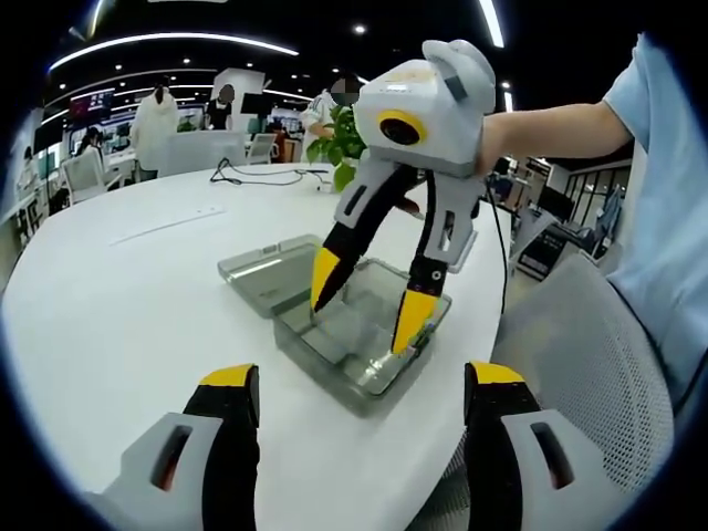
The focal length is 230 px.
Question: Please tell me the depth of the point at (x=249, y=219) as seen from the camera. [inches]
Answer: The camera is 17.4 inches from the point at (x=249, y=219).

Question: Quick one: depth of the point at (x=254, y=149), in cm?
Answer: About 235.0 centimetres from the camera.

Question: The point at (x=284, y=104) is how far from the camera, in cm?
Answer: 426.6 centimetres.

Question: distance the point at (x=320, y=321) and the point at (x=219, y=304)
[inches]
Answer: I'd say 4.7 inches.

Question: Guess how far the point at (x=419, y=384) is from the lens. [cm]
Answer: I'd estimate 19.7 centimetres.

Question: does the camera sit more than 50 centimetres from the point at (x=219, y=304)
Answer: no

